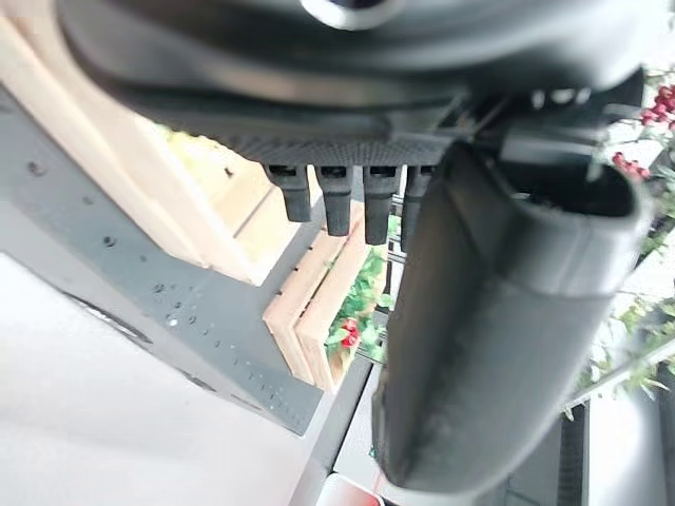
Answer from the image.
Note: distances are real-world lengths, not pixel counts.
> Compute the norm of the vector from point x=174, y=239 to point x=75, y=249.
Approximately 9.2 centimetres.
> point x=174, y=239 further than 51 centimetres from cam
Nope.
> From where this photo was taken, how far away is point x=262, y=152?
Approximately 7.4 centimetres.
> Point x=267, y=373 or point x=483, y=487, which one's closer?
Point x=483, y=487.
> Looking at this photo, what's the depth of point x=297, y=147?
Approximately 6.9 centimetres.
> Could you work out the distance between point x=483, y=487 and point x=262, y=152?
Approximately 9.6 centimetres.
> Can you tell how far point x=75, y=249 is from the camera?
Approximately 30.2 centimetres.
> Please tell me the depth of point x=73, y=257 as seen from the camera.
Approximately 30.8 centimetres.
